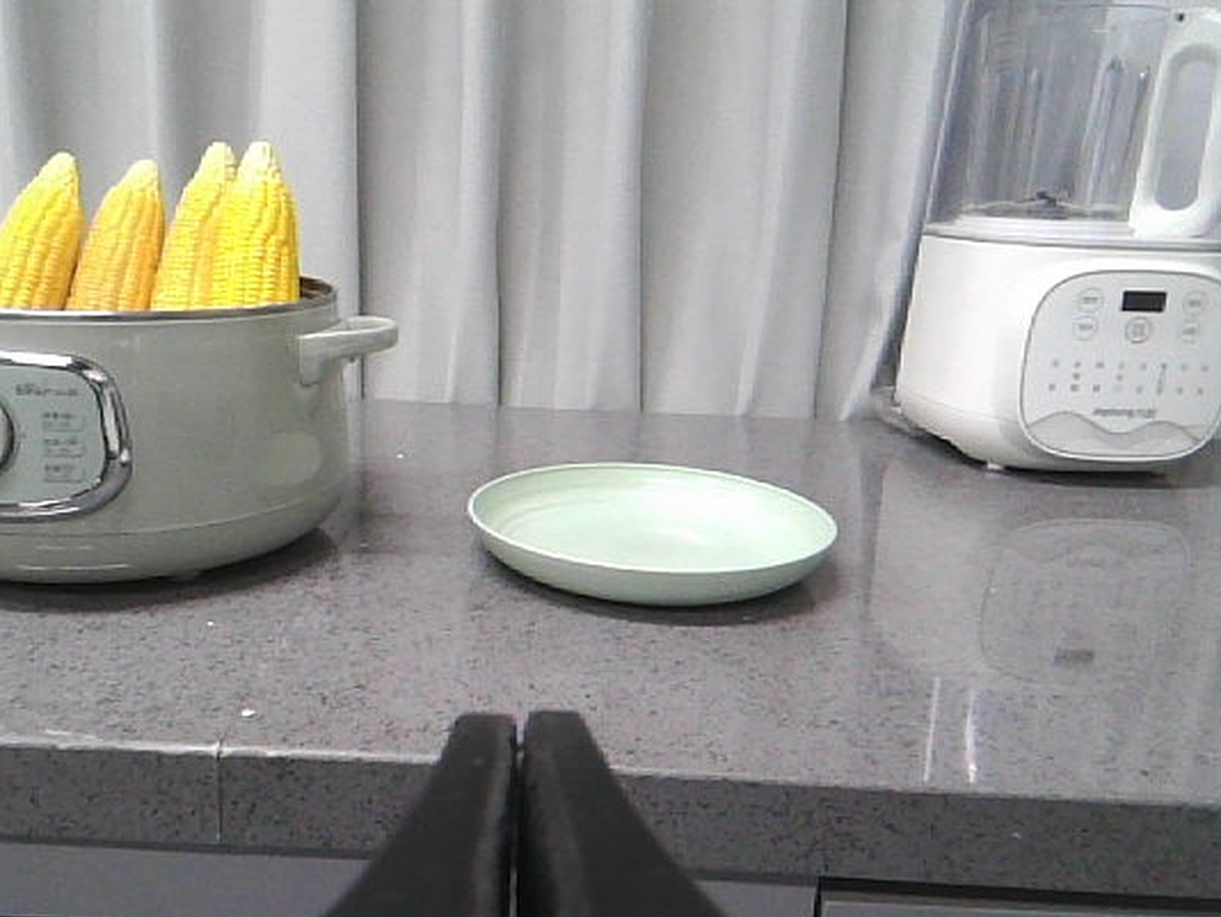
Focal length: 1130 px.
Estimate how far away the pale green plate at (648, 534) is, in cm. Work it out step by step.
True span ≈ 19.1 cm
Edge pixels: (475, 524), (831, 545)
Apparent span = √((831 − 475)² + (545 − 524)²) = 357 px
Depth = focal length × true span ÷ apparent span = 1130 × 19.1 ÷ 357 = 60.5 cm
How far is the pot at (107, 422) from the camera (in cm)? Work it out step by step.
True span ≈ 12.2 cm
Edge pixels: (102, 579), (111, 314)
Apparent span = √((111 − 102)² + (579 − 314)²) = 265 px
Depth = focal length × true span ÷ apparent span = 1130 × 12.2 ÷ 265 = 52.0 cm
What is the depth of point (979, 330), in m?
0.825
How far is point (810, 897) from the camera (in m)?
0.439
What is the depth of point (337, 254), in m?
0.985
